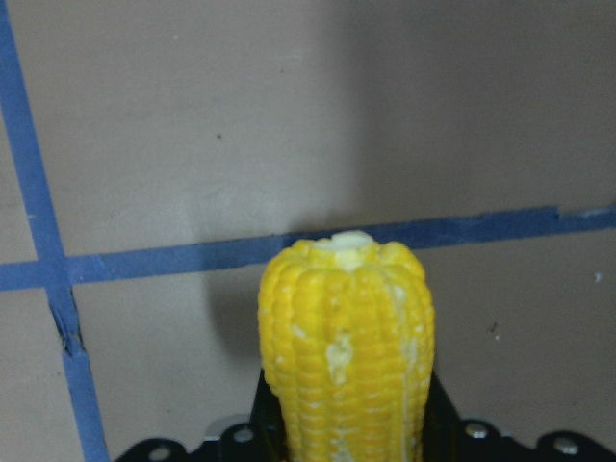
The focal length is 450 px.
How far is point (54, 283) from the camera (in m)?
0.162
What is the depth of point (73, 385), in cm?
17.0
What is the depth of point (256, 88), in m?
0.147
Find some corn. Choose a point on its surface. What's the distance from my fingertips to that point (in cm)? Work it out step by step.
Where the fingertips would meet: at (345, 392), depth ≈ 16.0 cm
Corn: at (347, 312), depth ≈ 11.7 cm
Ahead = object depth − fingertip depth = 11.7 − 16.0 = -4.3 cm
Right of the fingertips ≈ -0.2 cm
Down from the fingertips ≈ -3.7 cm
Distance = √(ahead² + right² + down²) = √((-4.3)² + (-0.2)² + (-3.7)²) = 5.7 cm
